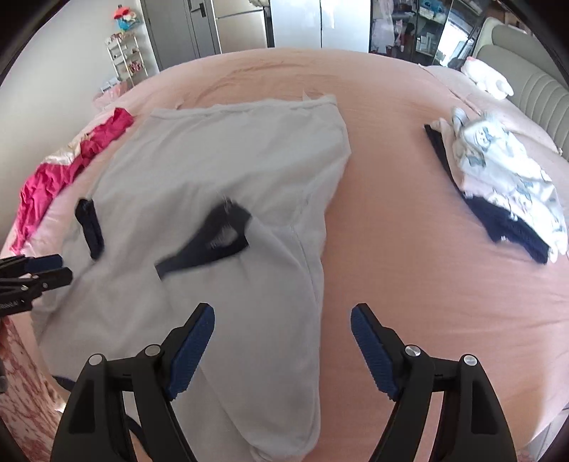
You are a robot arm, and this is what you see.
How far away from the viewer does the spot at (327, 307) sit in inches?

6.0

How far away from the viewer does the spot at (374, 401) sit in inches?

4.4

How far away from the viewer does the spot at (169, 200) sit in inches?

7.8

